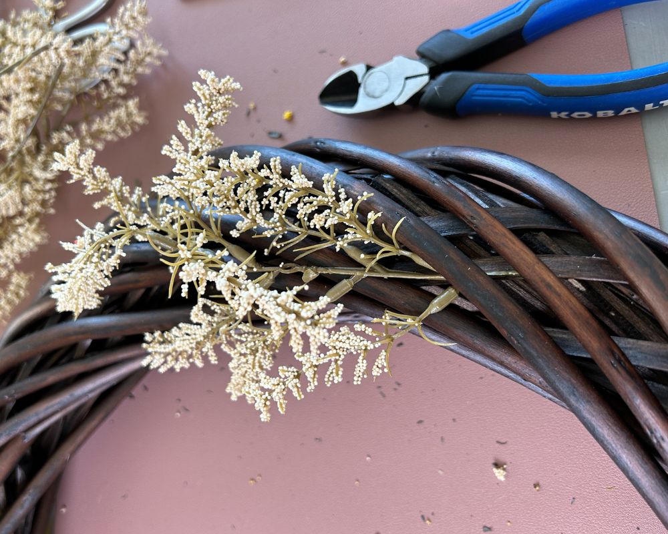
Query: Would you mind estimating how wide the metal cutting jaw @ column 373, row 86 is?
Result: roughly 2.0cm
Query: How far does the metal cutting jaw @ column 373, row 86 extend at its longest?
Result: roughly 5.2cm
